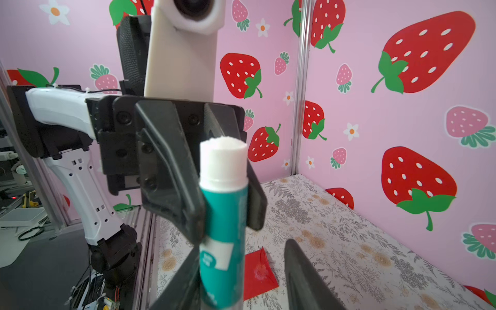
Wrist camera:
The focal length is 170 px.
the red envelope at x=260, y=282 height off gripper centerline, wrist view:
39.9 centimetres down
the slim teal cylinder at x=223, y=244 relative offset (hand frame):
0.9 centimetres left, 2.5 centimetres up, 1.6 centimetres back
the red envelope at x=260, y=282 left-right relation to gripper:
right
the glue stick at x=216, y=262 lateral side:
left
